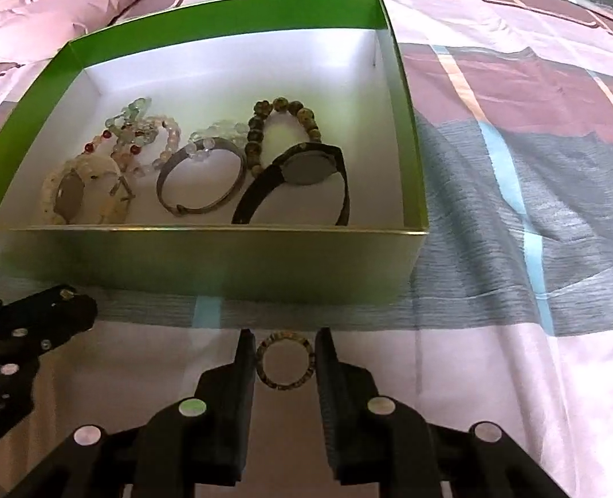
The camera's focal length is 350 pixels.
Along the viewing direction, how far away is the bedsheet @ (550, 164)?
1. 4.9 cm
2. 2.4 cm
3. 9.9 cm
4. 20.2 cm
4

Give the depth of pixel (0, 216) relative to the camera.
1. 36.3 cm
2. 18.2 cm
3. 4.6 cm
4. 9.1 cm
2

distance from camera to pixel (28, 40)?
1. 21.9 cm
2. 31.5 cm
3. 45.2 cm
2

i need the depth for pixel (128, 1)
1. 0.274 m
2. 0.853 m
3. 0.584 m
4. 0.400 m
4

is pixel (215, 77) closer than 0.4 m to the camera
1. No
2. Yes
2

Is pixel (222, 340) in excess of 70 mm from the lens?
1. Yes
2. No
1

